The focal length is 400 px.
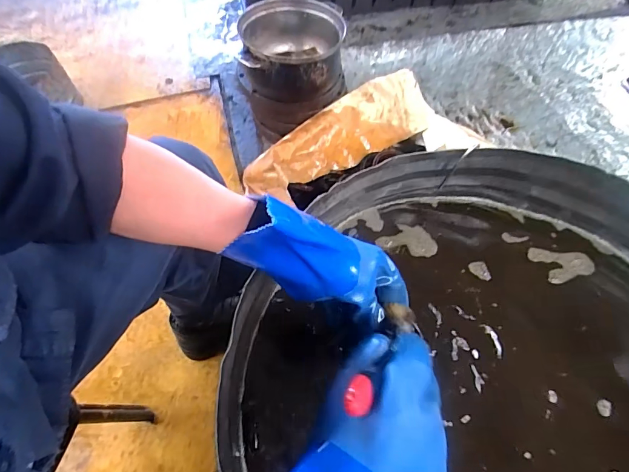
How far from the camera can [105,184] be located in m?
0.325

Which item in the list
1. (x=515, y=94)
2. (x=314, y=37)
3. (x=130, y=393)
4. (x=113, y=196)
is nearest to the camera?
(x=113, y=196)

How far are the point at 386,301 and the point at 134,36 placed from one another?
134.1cm

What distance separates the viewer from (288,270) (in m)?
0.378

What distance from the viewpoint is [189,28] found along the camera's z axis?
4.265 ft

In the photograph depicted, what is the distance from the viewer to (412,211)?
24.60 inches

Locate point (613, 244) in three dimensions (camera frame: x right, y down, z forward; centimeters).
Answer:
(40.7, 1.2, 53.8)

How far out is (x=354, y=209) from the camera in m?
0.560

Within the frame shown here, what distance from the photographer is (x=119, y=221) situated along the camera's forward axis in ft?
1.154

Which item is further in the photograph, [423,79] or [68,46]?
[68,46]

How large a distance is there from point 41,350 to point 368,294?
0.327m

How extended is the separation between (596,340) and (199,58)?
4.141 ft

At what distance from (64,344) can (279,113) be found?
2.263ft

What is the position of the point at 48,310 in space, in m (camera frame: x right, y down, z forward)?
(-0.260, 0.073, 0.387)

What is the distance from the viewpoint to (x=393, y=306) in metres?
0.434

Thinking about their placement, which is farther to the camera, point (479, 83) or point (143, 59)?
point (143, 59)

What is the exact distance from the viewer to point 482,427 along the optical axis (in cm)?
43.8

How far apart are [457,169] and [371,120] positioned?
1.429ft

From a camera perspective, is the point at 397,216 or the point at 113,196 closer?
the point at 113,196

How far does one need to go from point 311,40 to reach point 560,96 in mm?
697

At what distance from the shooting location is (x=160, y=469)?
68.4cm

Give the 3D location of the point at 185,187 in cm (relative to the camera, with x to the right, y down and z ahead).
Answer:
(-11.5, -4.4, 35.3)

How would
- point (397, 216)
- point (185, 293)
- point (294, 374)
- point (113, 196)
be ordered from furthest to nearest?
point (397, 216)
point (185, 293)
point (294, 374)
point (113, 196)
